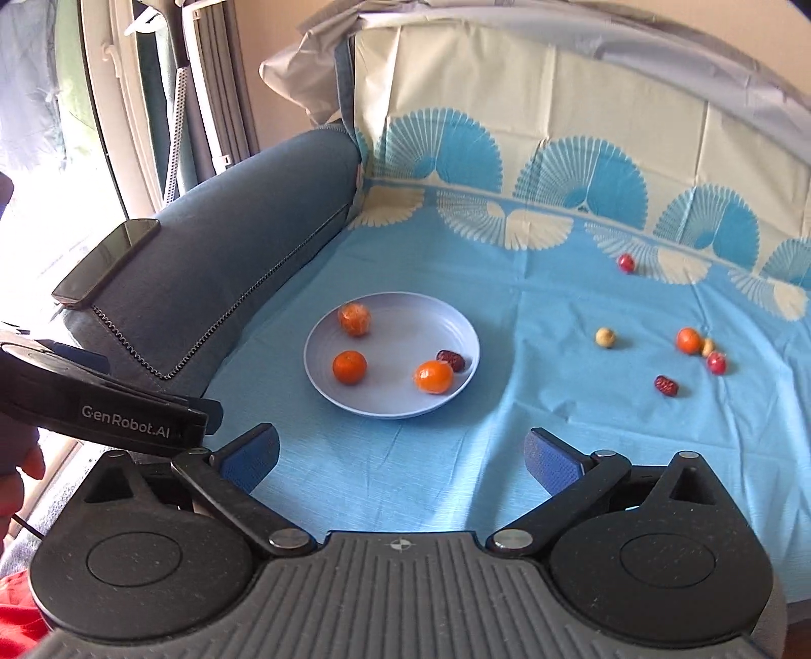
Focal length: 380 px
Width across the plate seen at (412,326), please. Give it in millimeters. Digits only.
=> 197
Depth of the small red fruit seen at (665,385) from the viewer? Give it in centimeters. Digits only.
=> 37.3
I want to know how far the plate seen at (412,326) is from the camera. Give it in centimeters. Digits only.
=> 47.6
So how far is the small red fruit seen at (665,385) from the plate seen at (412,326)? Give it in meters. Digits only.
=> 0.327
